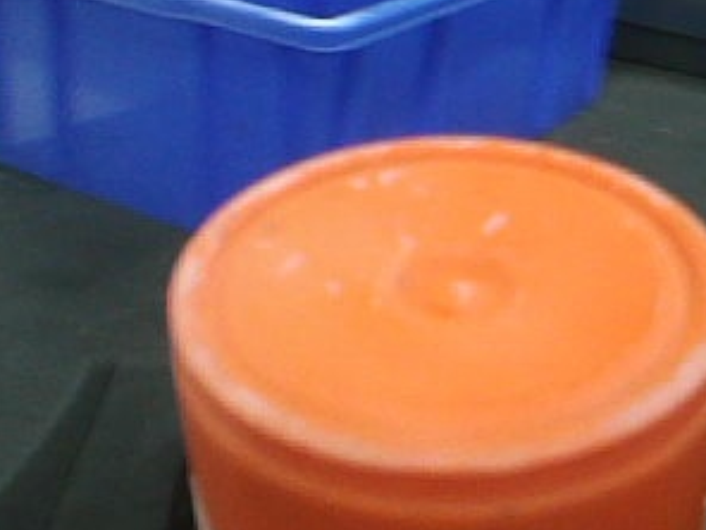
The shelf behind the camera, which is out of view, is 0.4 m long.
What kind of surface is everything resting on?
Everything is resting on a dark, greenish-grey surface.
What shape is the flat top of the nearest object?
Round
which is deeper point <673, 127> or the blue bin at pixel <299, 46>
My answer is point <673, 127>.
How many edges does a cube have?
Twelve
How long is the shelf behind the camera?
The shelf is 0.4 m long.
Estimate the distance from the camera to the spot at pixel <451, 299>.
Depth: 3.6 in.
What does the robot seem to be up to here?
Probably picking up an orange cup-like object
